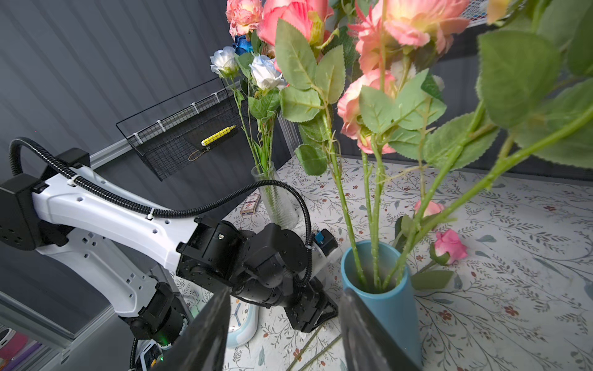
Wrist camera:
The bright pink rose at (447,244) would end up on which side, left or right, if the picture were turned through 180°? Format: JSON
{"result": "left"}
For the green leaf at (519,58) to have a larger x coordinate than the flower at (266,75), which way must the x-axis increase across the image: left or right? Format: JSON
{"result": "right"}
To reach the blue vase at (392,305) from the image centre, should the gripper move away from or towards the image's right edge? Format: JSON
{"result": "towards"}
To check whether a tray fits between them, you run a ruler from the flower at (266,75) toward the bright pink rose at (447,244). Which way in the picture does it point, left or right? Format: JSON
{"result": "right"}
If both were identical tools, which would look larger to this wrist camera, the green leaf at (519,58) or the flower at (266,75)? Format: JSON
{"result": "the green leaf"}
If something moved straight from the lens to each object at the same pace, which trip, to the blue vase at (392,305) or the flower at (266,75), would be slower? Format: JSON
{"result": "the flower"}
